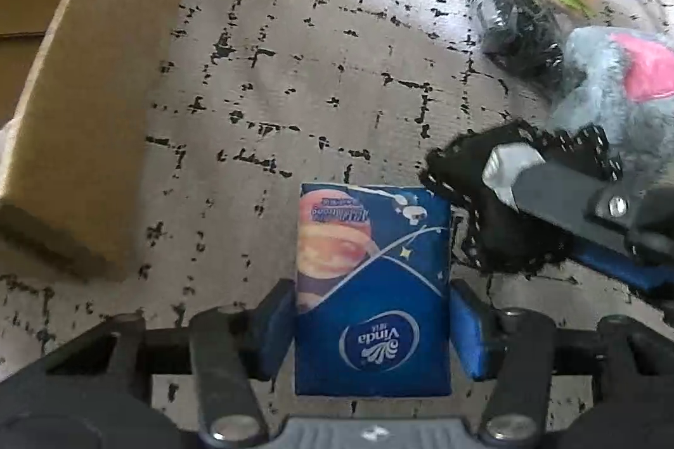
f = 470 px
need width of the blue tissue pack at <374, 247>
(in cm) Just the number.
4.3
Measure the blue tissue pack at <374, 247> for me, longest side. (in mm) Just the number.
61
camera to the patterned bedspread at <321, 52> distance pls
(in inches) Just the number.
8.8
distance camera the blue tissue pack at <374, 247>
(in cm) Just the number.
13.2
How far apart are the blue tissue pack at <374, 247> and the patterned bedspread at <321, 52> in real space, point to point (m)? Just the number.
0.125
